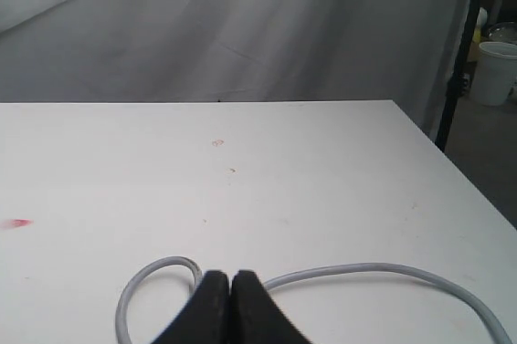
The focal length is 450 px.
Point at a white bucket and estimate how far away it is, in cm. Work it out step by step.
Pixel: (495, 75)
Endpoints: (489, 105), (502, 42)
Size in pixels = sqrt((502 - 489)**2 + (105 - 42)**2) = 64 px
True size ~ 34.5 cm
Depth = focal length * true size / size in pixels = 450 * 34.5 / 64 = 242.6 cm
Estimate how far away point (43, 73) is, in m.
0.901
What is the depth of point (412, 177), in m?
0.512
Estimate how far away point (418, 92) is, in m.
0.977
